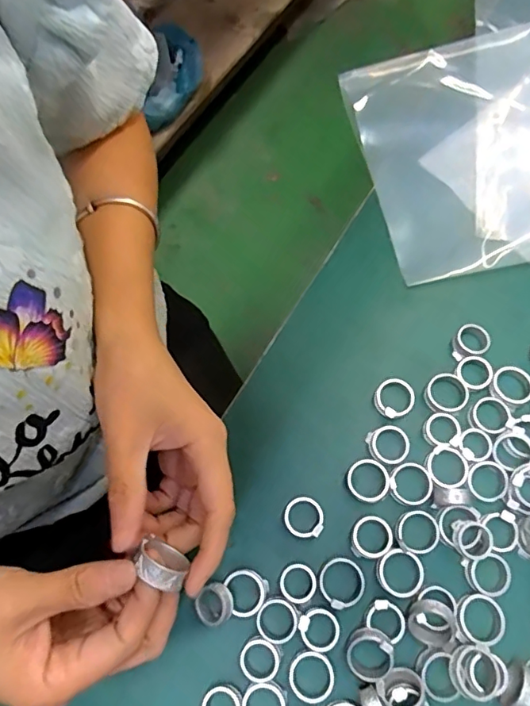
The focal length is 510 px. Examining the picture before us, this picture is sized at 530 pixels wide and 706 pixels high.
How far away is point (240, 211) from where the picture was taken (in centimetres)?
137.3

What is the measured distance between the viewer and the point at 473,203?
0.407m

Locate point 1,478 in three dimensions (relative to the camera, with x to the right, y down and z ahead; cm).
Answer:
(-12.8, 6.1, 24.8)

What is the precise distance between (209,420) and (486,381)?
205 mm

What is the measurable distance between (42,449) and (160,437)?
0.061 metres

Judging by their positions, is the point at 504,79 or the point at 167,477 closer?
the point at 167,477

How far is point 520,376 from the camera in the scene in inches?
14.07

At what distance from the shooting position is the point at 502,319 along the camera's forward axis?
14.73 inches

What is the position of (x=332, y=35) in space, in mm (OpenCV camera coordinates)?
(192, -900, 1446)

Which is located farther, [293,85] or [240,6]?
[293,85]

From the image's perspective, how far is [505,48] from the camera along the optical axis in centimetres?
45.2

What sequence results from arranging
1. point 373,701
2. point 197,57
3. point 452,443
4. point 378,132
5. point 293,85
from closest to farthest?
point 373,701 < point 452,443 < point 378,132 < point 197,57 < point 293,85

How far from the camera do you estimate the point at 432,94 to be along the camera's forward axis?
1.443 feet

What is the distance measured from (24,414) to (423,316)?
273mm

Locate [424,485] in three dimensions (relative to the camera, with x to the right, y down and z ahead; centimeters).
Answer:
(10.4, 8.7, 33.3)

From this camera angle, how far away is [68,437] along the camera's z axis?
269mm

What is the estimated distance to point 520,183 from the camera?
41.0cm

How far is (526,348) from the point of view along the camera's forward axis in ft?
1.201

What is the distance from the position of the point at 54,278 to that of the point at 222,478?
0.122 metres

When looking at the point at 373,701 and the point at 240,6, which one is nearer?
the point at 373,701

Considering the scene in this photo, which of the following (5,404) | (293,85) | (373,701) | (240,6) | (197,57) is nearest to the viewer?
(5,404)

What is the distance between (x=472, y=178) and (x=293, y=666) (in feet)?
1.236

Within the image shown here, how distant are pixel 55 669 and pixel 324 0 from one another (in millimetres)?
1694
